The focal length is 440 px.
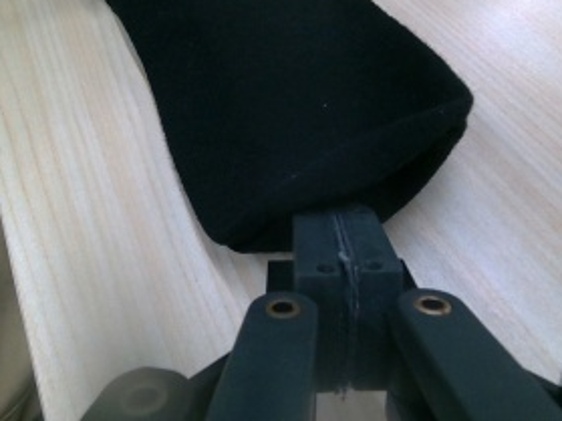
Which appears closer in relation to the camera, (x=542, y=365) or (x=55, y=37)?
(x=542, y=365)

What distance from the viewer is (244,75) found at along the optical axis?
138 millimetres

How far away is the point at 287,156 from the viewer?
111 millimetres

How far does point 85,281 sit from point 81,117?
2.54 inches

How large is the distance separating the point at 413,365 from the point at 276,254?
0.167 ft

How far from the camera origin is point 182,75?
0.148 meters

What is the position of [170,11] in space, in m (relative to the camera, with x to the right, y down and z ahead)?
(-0.043, -0.078, 0.172)

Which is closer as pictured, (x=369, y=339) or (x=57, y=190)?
(x=369, y=339)

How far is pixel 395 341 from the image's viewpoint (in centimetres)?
6.7

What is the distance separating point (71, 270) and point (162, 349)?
0.123ft

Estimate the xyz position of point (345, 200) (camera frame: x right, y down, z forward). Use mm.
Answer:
(13, -2, 91)

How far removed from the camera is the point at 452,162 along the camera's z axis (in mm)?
123

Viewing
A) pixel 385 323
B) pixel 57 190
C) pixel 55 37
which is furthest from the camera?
pixel 55 37

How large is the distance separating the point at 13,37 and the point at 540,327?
8.56 inches

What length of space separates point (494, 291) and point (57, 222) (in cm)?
12.4

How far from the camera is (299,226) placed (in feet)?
0.279

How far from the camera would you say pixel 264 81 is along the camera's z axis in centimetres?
13.4

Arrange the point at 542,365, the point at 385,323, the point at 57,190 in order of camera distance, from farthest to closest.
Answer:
the point at 57,190 > the point at 542,365 > the point at 385,323

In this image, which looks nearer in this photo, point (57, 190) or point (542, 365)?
point (542, 365)

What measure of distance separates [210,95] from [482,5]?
0.333 feet

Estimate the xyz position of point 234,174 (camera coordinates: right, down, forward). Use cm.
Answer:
(-1.2, -0.9, 11.1)

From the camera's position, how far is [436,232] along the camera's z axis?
4.46 inches

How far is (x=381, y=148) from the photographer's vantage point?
0.087m
